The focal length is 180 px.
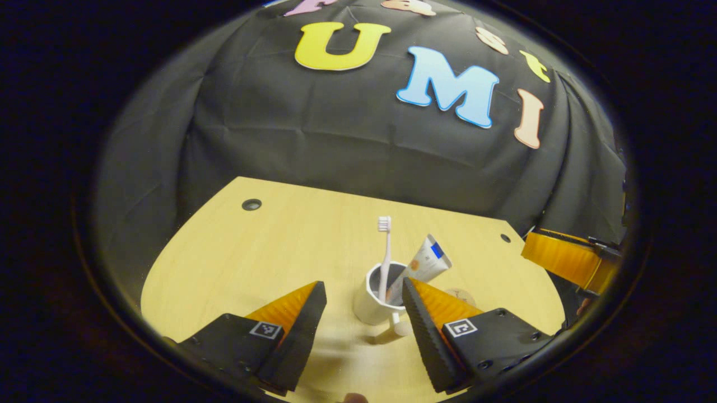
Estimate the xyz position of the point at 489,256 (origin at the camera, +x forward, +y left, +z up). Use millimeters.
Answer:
(456, -423, -184)

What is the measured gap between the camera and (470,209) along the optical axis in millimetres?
724

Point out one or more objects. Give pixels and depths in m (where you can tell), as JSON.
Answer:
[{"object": "round brown coaster", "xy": [462, 293], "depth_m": 0.321}, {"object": "wooden desk", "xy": [269, 246], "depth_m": 0.363}, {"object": "white toothbrush", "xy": [385, 275]}, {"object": "white cup", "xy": [372, 301], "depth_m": 0.201}, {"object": "toothpaste tube", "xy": [424, 263]}]

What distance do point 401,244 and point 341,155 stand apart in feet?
1.281

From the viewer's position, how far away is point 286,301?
10.1 cm

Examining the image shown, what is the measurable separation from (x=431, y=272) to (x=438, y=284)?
0.239m

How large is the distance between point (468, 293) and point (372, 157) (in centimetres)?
56.1

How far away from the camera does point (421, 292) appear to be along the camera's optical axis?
11.6 centimetres

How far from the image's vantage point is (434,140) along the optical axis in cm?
56.8

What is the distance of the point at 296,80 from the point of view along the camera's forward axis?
0.436m

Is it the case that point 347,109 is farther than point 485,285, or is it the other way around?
point 347,109

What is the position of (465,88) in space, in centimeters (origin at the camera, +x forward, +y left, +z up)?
(42.5, -38.4, 49.2)

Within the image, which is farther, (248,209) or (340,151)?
(340,151)

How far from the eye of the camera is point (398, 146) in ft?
1.920

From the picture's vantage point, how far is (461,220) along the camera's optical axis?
2.075 feet

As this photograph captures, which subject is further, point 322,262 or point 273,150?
point 273,150

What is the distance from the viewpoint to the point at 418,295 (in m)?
0.111

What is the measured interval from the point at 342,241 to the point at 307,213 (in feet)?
0.494
